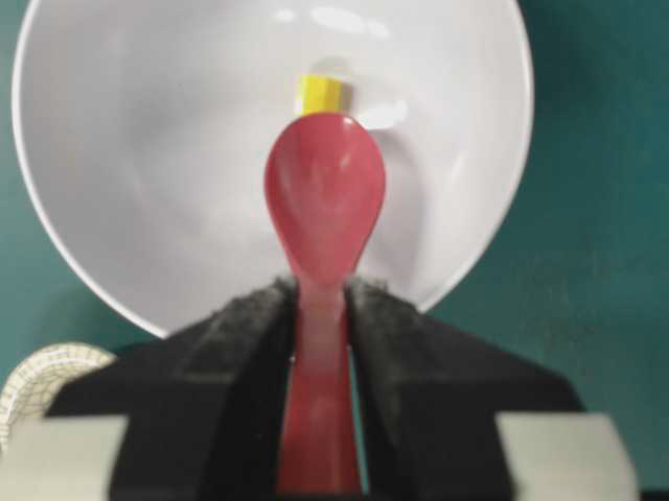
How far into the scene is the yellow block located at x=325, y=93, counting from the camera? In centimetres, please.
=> Estimated at 22.4 cm.
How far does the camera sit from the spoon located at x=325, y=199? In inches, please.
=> It's roughly 7.2 in from the lens.
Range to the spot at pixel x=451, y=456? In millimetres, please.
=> About 78 mm.
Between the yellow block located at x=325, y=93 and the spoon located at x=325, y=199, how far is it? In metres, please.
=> It comes to 0.056 m.
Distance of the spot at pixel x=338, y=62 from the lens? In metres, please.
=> I'd say 0.230 m.
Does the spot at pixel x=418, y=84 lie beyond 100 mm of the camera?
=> yes
